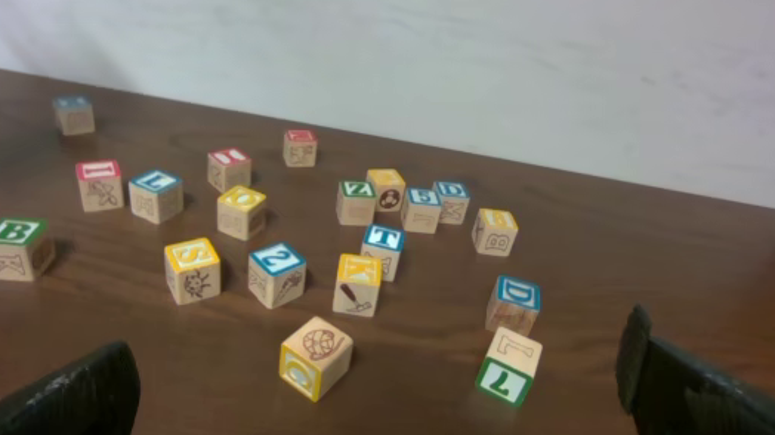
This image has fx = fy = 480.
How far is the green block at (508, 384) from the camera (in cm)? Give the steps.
Physical span: about 2.9 cm
Edge pixels: (481, 371), (526, 393)
Apparent span = sqrt((526 - 481)^2 + (393 - 371)^2) = 50 px
Depth = focal length * physical span / apparent span = 480 * 2.9 / 50 = 27.8 cm
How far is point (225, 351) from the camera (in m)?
0.297
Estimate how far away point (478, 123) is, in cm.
60.5
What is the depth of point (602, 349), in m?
0.354
